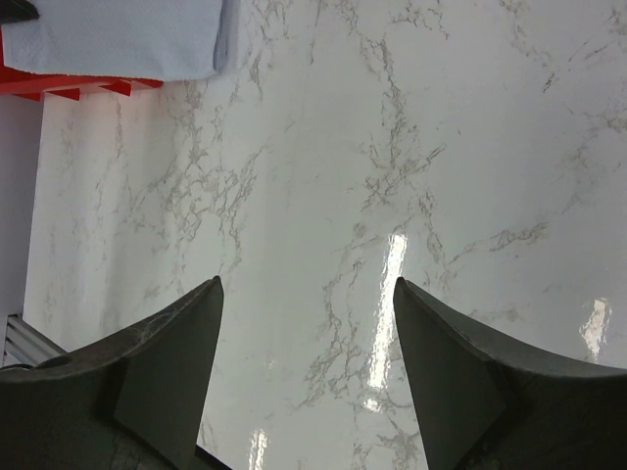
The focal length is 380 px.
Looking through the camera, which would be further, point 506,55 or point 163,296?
point 163,296

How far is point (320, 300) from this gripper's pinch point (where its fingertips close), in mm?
209

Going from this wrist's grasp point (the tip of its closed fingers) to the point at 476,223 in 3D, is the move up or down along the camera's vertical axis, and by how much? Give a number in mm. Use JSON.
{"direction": "up", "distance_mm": 30}

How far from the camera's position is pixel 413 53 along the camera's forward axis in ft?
1.023

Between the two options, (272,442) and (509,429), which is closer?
(509,429)

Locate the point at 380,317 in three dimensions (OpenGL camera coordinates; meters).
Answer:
(0.058, -0.069, -0.322)

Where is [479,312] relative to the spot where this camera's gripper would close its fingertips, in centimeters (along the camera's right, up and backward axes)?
(12.5, -3.6, -13.1)

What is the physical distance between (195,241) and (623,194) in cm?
39.7

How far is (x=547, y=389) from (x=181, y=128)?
0.485 metres

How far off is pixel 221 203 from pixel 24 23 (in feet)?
0.911

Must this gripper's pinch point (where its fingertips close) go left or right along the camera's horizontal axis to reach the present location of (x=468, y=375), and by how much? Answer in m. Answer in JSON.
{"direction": "right", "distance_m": 0.035}

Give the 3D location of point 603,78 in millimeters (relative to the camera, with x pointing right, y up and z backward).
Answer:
(187, 101, -243)

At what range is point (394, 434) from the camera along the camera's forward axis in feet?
1.027

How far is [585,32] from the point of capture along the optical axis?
0.815 feet

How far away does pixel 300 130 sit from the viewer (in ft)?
1.221

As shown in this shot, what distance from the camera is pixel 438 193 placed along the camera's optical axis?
11.75 inches

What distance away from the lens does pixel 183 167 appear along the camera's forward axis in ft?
1.532

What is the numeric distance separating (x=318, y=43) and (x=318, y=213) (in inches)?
6.42

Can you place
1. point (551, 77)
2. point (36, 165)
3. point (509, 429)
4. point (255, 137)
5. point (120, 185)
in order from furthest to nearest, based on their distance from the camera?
1. point (36, 165)
2. point (120, 185)
3. point (255, 137)
4. point (551, 77)
5. point (509, 429)

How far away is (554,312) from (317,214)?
0.662 feet

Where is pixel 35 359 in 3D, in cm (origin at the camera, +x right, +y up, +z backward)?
(-49.2, -22.1, -67.5)

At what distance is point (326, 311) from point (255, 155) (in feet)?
0.587

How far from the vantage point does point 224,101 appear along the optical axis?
43.1 centimetres

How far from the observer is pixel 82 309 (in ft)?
1.952

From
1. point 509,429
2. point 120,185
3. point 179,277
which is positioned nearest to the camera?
point 509,429

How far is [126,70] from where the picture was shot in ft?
1.389

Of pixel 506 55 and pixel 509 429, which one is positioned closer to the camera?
pixel 509 429
